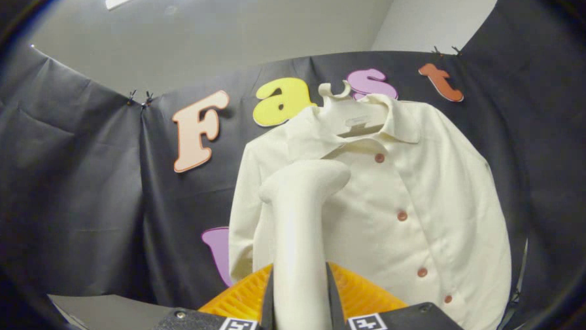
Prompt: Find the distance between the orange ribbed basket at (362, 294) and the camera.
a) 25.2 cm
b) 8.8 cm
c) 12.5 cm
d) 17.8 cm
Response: b) 8.8 cm

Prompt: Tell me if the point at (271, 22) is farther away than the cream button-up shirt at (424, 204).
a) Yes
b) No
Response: a) Yes

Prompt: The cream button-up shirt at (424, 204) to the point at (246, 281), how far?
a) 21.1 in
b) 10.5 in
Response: b) 10.5 in

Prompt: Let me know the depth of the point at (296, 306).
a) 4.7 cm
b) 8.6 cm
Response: b) 8.6 cm

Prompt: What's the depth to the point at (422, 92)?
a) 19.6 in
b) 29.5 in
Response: b) 29.5 in

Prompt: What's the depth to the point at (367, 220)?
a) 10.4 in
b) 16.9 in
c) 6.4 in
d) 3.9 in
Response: a) 10.4 in

